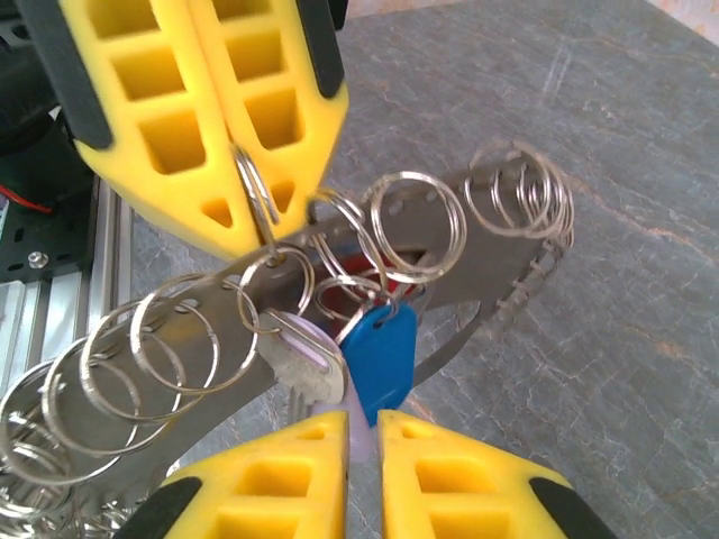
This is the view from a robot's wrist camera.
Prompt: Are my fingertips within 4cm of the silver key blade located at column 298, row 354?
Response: Yes.

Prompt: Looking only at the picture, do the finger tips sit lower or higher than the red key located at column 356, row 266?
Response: Lower.

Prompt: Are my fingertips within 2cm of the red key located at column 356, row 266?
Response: No.

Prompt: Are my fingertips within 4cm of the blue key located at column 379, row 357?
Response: Yes.

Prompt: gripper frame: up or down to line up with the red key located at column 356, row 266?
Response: Up.

